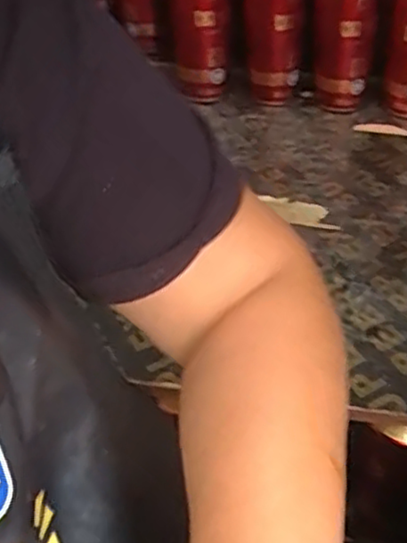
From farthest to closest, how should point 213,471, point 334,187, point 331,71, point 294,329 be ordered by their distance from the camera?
1. point 331,71
2. point 334,187
3. point 294,329
4. point 213,471

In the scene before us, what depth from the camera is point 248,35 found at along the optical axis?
0.960m

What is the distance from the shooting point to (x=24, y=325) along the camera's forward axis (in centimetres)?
23.4

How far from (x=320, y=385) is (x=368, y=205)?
53.2cm

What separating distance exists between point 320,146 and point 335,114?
0.232 feet

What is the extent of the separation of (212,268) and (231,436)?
0.074 metres

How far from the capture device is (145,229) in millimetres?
268

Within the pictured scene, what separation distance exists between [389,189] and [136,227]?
57.7cm

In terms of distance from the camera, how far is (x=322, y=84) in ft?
2.989

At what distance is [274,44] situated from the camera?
943 millimetres

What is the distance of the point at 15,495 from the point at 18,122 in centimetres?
11.8

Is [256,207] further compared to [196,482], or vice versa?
[256,207]

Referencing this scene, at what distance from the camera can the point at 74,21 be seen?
236 millimetres

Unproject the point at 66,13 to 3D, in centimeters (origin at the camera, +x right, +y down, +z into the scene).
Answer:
(-4.4, -8.5, 23.3)

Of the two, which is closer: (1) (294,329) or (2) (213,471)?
(2) (213,471)

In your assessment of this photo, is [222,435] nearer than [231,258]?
Yes

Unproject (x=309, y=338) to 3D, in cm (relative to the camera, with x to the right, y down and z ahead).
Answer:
(4.6, 2.9, 29.3)

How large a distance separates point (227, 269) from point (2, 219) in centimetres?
10.3

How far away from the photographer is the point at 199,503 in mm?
257

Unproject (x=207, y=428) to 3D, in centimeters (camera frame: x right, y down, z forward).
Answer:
(0.2, 6.1, 26.9)

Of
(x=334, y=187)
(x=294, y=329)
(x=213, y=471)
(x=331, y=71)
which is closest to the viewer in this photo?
(x=213, y=471)

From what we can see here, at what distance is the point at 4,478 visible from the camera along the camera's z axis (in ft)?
0.728

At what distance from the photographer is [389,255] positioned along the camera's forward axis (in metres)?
0.684
